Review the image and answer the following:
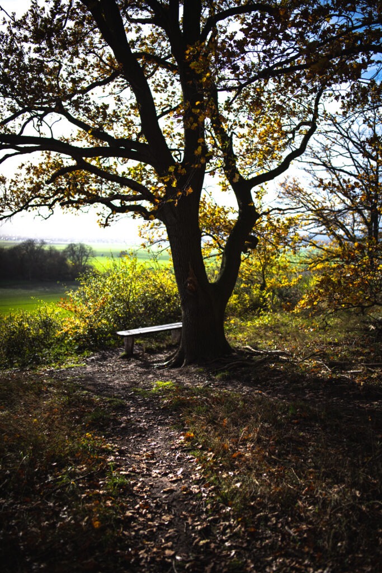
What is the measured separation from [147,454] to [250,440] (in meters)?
1.24

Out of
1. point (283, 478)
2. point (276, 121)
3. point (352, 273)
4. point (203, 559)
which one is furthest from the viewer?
point (276, 121)

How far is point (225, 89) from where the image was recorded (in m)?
5.71

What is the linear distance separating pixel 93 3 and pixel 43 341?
8762 millimetres

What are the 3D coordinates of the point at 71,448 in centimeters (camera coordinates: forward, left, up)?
(395, 128, -174)

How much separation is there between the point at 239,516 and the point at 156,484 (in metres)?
1.00

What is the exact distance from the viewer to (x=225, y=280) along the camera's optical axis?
8.68m

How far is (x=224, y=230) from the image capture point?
12438 millimetres

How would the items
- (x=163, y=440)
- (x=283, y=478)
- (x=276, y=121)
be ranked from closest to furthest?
(x=283, y=478) → (x=163, y=440) → (x=276, y=121)

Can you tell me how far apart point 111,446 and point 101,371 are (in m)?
4.69

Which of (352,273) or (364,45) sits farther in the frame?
(352,273)

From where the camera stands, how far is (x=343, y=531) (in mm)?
2756

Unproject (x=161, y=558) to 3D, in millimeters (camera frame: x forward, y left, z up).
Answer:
(2746, 217, -2028)

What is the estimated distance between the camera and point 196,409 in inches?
211

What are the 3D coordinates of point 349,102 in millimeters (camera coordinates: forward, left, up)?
(6258, -2697, 3129)

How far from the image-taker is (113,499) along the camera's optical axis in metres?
3.29

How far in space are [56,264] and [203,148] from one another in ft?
45.0

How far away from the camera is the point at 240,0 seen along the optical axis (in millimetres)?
7480

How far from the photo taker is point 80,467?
3.67 metres

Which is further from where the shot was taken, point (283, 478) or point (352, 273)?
point (352, 273)

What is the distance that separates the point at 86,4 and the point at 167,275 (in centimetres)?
953

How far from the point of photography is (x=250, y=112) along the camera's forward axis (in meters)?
6.49

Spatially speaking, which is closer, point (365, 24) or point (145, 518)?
point (145, 518)
